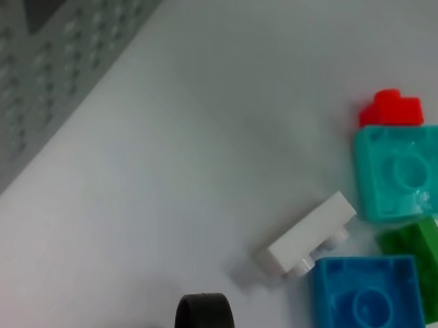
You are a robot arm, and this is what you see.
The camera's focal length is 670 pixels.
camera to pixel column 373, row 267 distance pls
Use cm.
21.5 cm

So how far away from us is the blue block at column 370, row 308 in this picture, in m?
0.212 m

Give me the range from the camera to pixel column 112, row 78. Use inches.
8.6 in

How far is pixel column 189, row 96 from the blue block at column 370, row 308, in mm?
89 mm

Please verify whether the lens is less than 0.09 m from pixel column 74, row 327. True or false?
false

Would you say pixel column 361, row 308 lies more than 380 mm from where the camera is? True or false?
false

